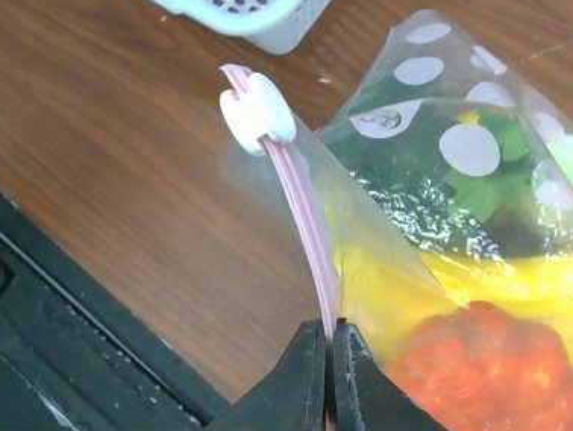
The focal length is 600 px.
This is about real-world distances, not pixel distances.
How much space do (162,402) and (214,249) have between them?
0.116 meters

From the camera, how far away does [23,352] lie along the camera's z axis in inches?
18.07

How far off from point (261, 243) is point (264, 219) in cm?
1.8

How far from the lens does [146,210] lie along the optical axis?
46.9 cm

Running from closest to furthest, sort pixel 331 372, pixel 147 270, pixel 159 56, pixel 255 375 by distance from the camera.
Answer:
pixel 331 372 < pixel 255 375 < pixel 147 270 < pixel 159 56

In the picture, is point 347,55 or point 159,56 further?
point 159,56

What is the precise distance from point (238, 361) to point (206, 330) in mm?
34

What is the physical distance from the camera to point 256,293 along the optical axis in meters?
0.430

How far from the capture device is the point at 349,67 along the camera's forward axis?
460 millimetres

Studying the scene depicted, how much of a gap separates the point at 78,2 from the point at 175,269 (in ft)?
0.842

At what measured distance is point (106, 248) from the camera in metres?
0.469

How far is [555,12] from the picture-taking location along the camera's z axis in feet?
1.418

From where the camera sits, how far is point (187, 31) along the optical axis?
1.650ft

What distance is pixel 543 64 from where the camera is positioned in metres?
0.424

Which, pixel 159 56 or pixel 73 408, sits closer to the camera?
pixel 73 408

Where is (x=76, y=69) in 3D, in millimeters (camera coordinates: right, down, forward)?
(-173, -121, 519)

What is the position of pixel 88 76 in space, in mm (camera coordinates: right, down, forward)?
(-162, -113, 515)

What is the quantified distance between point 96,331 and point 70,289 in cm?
4.1

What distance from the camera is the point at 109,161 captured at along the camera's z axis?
488mm

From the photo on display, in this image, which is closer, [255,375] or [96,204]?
[255,375]

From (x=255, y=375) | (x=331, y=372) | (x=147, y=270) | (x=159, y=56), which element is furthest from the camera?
(x=159, y=56)

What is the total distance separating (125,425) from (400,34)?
1.151 feet

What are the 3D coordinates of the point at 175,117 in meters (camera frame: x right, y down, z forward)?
(-0.087, -0.076, 0.485)
